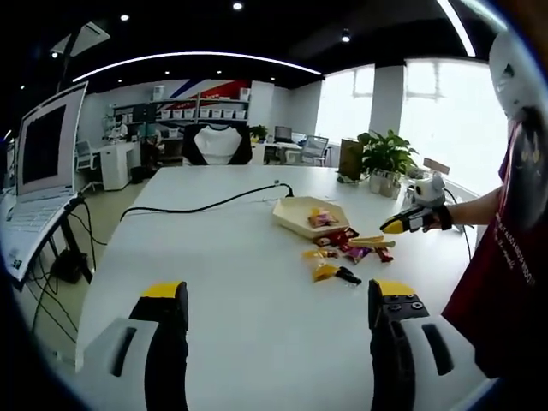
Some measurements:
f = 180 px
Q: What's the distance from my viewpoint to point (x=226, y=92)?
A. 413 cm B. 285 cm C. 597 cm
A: A
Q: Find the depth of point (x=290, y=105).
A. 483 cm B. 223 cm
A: A
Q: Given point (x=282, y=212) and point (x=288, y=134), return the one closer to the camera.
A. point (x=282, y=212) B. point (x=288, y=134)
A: A
